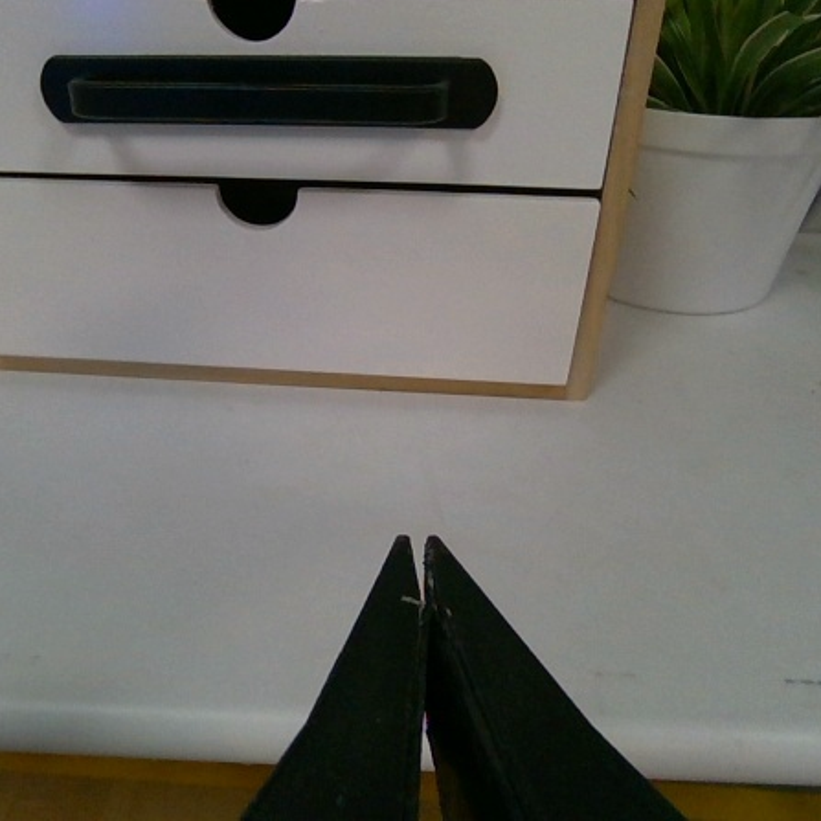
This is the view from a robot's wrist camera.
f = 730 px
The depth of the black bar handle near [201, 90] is 0.304m.
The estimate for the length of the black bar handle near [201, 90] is 0.204m.
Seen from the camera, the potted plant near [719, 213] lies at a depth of 0.447m.
